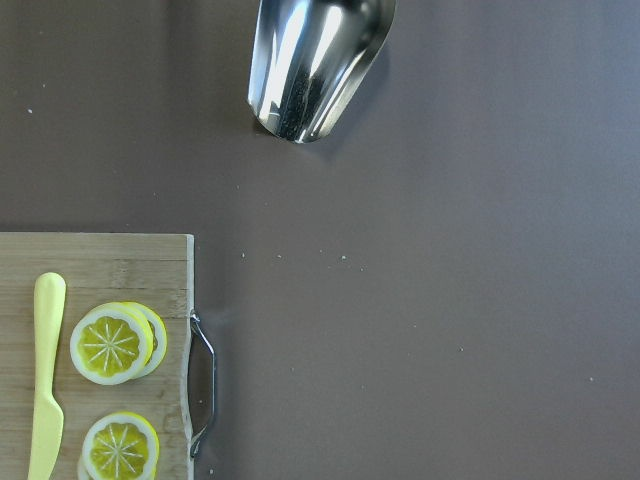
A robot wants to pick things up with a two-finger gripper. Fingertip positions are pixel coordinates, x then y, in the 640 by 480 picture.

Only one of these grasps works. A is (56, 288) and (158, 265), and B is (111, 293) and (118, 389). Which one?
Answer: B

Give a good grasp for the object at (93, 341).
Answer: [[91, 294], [146, 391]]

